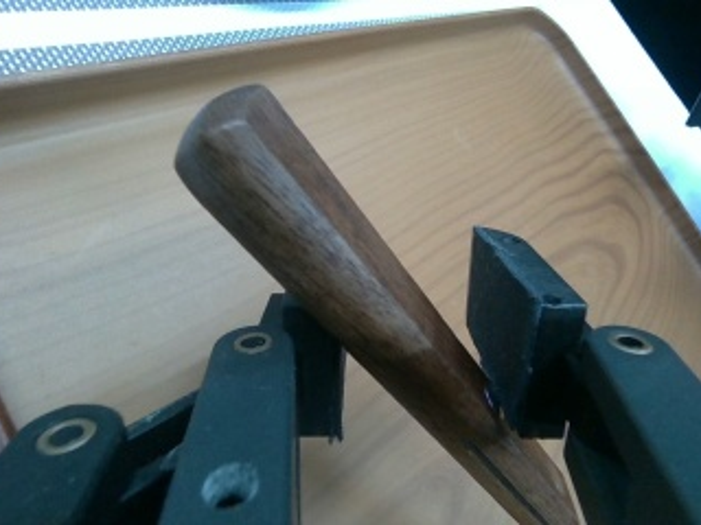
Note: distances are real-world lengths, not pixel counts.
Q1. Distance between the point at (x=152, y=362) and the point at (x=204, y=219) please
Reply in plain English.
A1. Straight-line distance, the point at (x=152, y=362) to the point at (x=204, y=219): 4.0 cm.

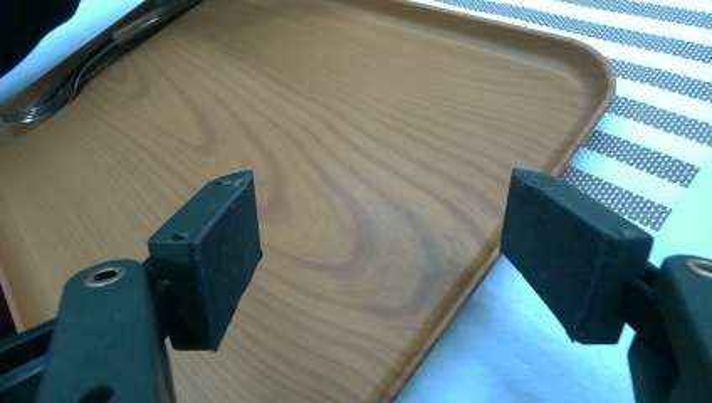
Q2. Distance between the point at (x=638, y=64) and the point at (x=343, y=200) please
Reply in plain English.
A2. Straight-line distance, the point at (x=638, y=64) to the point at (x=343, y=200): 15.3 cm.

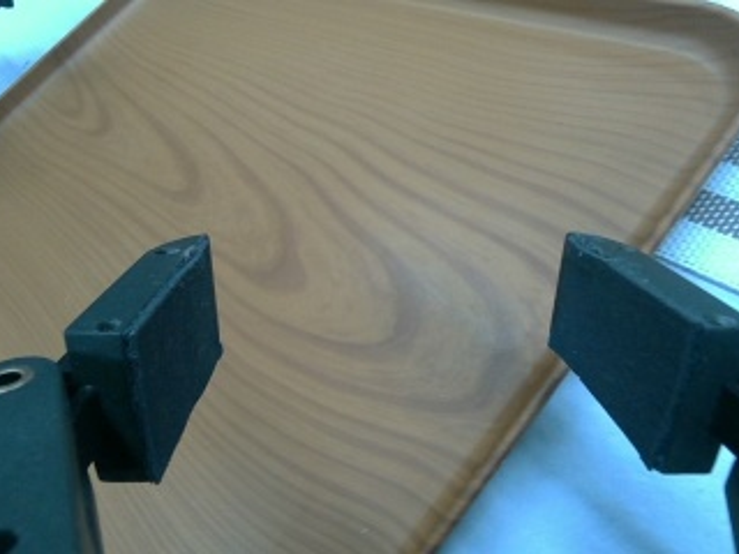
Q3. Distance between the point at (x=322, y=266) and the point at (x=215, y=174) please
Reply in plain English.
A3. Straight-line distance, the point at (x=322, y=266) to the point at (x=215, y=174): 8.0 cm.

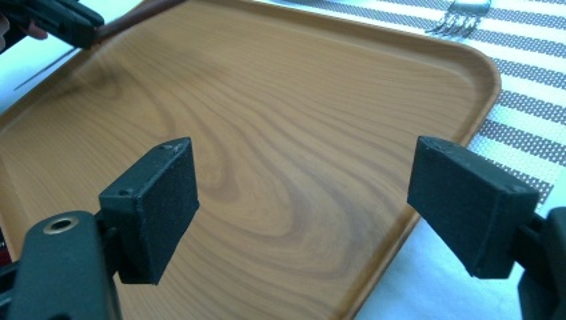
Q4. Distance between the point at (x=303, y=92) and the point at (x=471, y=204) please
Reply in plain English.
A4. Straight-line distance, the point at (x=303, y=92) to the point at (x=471, y=204): 14.0 cm.

